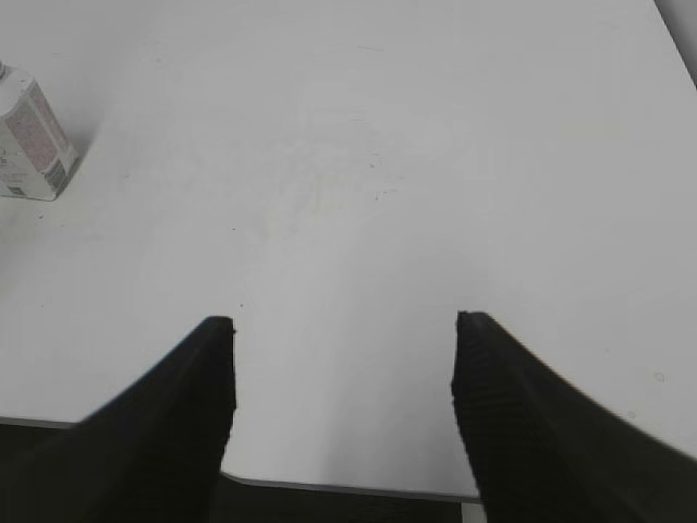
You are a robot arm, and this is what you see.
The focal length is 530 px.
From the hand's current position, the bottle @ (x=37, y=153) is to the left.
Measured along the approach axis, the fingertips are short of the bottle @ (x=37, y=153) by 0.29 meters.
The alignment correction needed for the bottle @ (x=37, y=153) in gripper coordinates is 0.22 meters left and 0.03 meters down.
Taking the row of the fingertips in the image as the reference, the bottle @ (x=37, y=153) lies above it.
